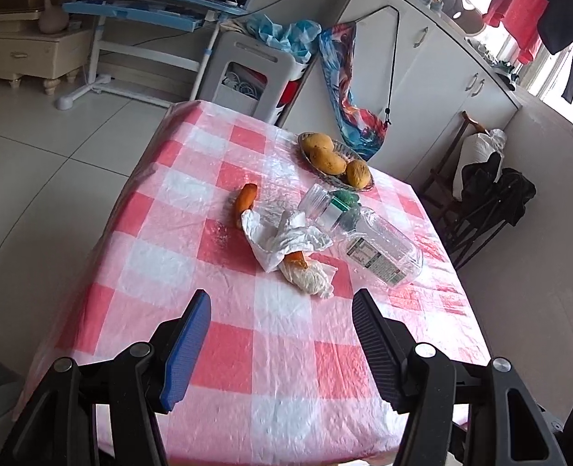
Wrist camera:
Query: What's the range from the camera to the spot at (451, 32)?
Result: It's 88.7 cm away.
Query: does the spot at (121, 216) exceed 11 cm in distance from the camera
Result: yes
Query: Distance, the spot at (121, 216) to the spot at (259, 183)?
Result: ~17.8 cm
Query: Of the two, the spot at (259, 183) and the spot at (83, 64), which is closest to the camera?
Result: Looks like the spot at (259, 183).
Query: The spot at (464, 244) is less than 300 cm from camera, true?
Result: yes
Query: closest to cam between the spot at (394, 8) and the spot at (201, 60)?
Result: The spot at (394, 8) is the nearer one.
